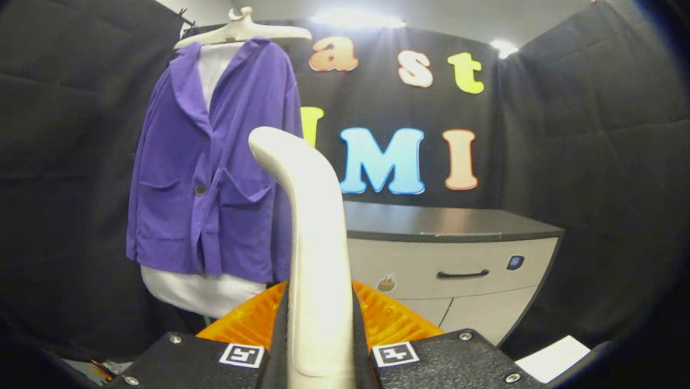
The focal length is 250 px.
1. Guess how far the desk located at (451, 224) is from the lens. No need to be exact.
roughly 530 millimetres
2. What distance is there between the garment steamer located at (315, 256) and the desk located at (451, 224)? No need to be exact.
roughly 486 millimetres
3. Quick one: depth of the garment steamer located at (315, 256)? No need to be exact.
roughly 115 millimetres
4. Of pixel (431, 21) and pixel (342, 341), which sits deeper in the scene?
pixel (431, 21)
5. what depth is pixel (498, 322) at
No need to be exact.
roughly 472 millimetres
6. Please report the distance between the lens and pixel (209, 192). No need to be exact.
roughly 425 millimetres
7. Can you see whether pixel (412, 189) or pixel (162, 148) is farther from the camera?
pixel (412, 189)
